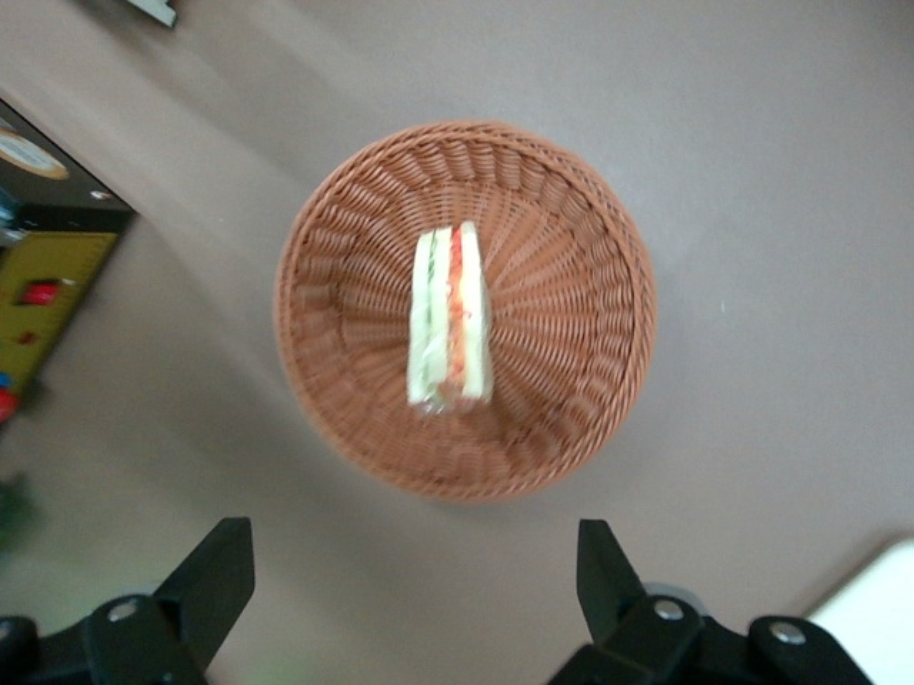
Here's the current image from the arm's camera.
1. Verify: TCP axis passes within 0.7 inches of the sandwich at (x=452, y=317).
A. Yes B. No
B
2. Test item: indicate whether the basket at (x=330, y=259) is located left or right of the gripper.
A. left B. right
A
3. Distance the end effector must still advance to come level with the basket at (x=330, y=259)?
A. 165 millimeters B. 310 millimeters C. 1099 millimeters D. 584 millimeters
B
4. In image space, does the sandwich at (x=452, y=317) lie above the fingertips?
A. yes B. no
A
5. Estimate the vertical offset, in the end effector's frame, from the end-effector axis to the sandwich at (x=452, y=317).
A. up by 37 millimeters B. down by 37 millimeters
A
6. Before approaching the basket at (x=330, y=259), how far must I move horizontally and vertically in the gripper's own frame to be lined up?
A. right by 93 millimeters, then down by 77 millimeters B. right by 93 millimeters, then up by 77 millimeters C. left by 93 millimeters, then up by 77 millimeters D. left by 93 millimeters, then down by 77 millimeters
C
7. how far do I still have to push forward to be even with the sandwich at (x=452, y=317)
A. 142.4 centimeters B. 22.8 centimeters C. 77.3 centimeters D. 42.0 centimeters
B
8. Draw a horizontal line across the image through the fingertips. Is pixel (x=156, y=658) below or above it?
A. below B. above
A
